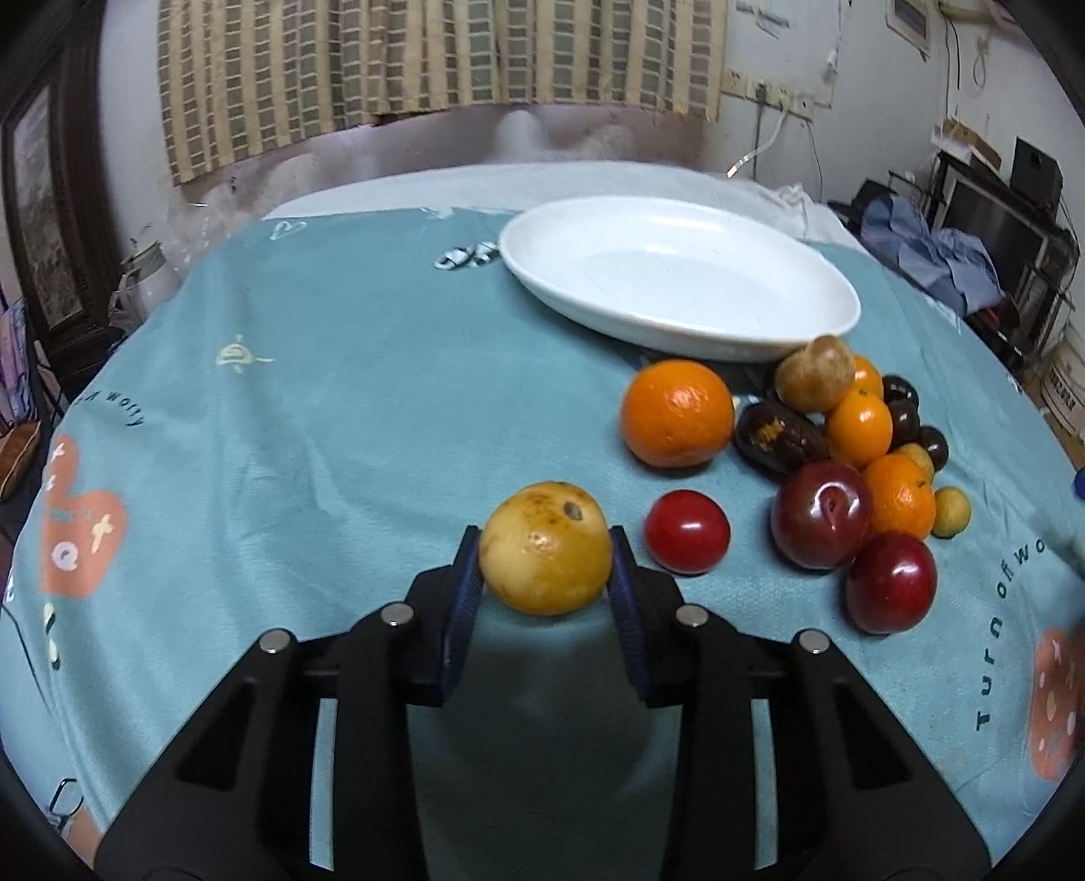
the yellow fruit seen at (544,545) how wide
Around 0.033 m
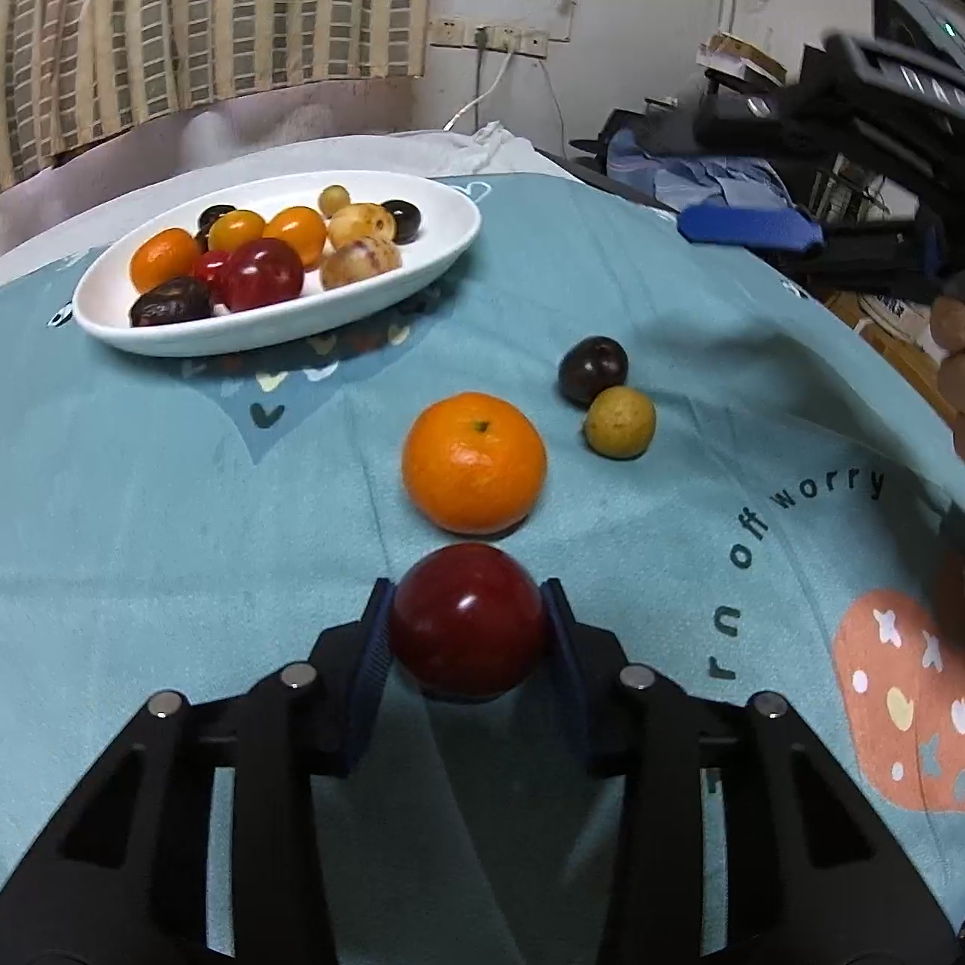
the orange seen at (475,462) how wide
Around 0.042 m
